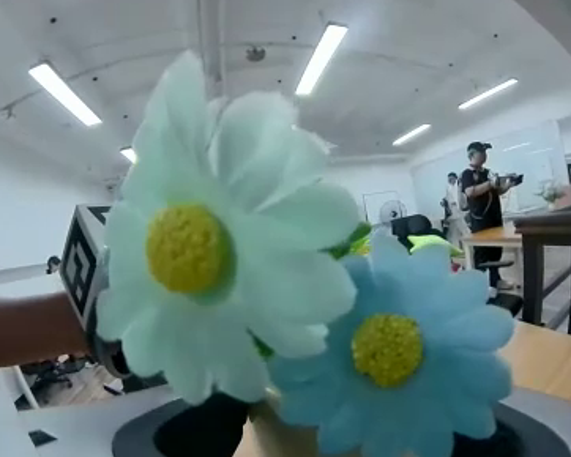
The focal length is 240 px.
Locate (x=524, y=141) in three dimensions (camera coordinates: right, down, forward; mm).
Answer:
(4464, -1910, 3124)

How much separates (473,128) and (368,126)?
281.1 centimetres

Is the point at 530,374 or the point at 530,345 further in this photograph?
the point at 530,345

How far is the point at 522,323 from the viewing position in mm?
378

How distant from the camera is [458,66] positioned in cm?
342.6

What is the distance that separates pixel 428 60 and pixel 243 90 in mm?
3319

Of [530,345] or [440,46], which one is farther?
[440,46]

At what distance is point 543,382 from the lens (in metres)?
0.20

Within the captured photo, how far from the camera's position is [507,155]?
3.52 metres

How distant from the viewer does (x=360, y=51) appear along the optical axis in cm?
329.0

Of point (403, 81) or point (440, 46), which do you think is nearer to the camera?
point (440, 46)

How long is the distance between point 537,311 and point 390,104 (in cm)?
595.2

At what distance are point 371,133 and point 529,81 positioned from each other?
4.04 meters

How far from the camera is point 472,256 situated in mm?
1608

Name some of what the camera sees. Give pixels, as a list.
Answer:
- daisies (385, 350)

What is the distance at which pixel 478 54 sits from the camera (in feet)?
9.62

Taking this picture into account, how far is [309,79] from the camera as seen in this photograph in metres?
2.67

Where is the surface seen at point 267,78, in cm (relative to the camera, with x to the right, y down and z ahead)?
(-38.5, -254.4, 383.3)
